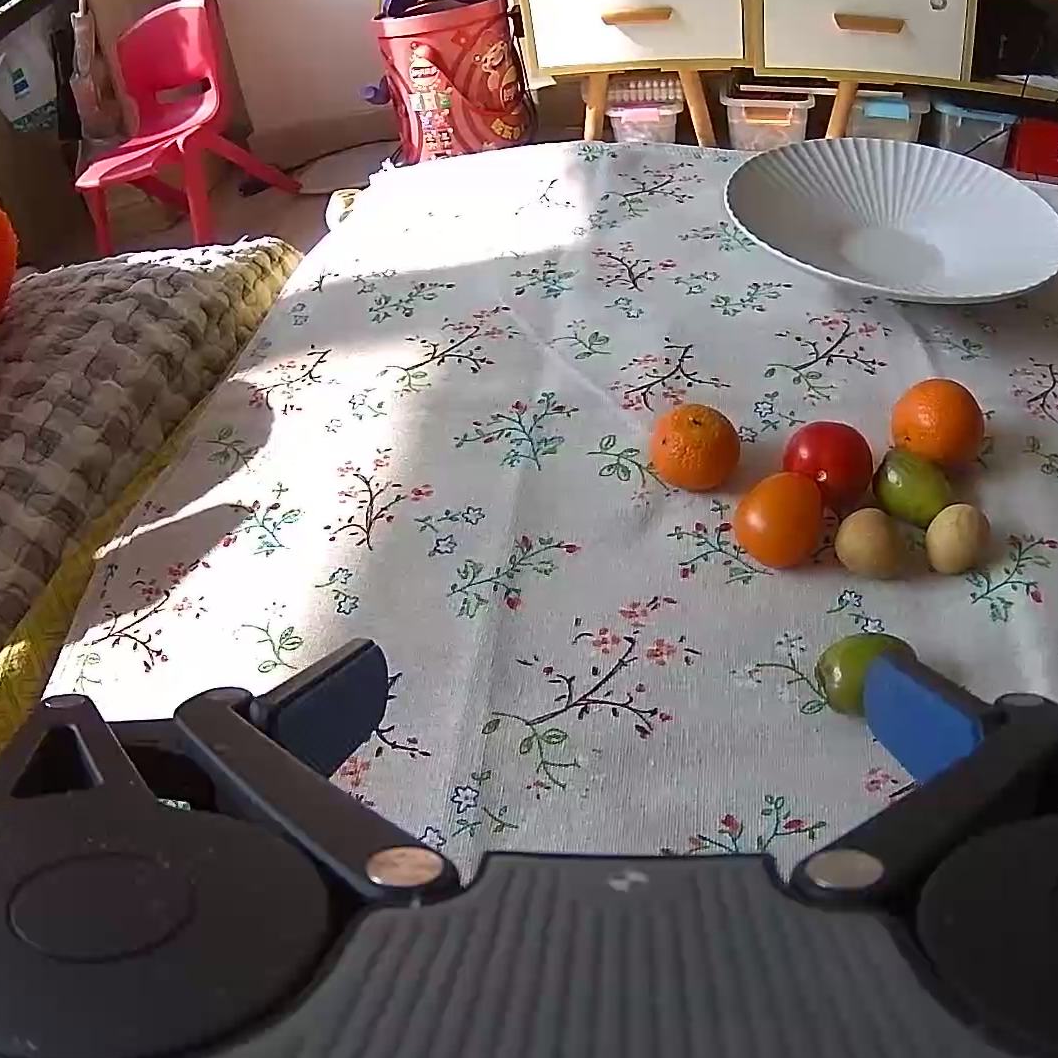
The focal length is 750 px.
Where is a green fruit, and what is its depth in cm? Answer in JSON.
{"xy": [912, 487], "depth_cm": 27.9}
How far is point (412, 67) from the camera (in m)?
1.144
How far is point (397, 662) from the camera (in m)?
0.258
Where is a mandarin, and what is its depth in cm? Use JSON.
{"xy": [695, 447], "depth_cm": 29.5}
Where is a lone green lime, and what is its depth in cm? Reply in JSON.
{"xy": [845, 669], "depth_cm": 22.5}
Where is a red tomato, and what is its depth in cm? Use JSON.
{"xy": [827, 462], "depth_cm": 28.4}
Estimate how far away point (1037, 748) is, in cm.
7.6
